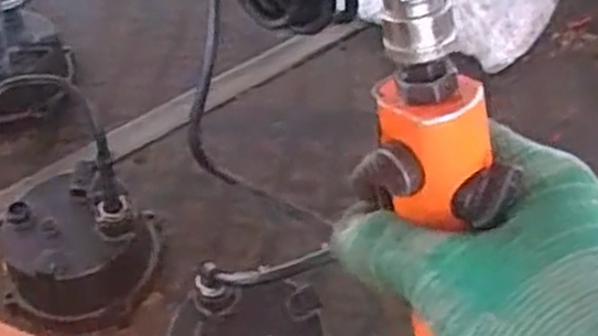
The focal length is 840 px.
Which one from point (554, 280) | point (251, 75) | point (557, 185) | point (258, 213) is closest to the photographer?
point (554, 280)

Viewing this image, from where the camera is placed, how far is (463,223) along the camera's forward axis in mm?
292

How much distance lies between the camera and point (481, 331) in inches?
10.55

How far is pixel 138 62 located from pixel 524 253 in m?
0.687

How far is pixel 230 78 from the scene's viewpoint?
856 mm

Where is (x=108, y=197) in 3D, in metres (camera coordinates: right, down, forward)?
(-0.148, 0.023, 0.642)

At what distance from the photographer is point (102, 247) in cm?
63.3

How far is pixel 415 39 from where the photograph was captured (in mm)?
266

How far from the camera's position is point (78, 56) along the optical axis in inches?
35.19

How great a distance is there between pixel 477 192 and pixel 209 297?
334mm

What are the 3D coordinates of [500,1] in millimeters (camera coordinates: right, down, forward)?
(198, -164, 837)

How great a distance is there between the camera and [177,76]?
2.818 ft

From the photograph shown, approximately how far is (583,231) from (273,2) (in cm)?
24.9

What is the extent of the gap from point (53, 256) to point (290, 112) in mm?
284

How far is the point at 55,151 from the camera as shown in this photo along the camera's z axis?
793mm

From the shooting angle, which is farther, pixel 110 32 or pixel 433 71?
pixel 110 32

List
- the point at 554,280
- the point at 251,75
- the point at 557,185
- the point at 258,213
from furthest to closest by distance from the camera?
1. the point at 251,75
2. the point at 258,213
3. the point at 557,185
4. the point at 554,280

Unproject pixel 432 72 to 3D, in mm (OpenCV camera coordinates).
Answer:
(43, -31, 276)

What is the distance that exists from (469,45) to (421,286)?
594mm

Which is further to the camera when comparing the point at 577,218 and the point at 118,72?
the point at 118,72

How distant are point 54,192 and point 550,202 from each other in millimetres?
481

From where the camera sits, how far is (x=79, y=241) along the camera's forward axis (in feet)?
2.093

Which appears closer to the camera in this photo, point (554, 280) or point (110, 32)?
point (554, 280)
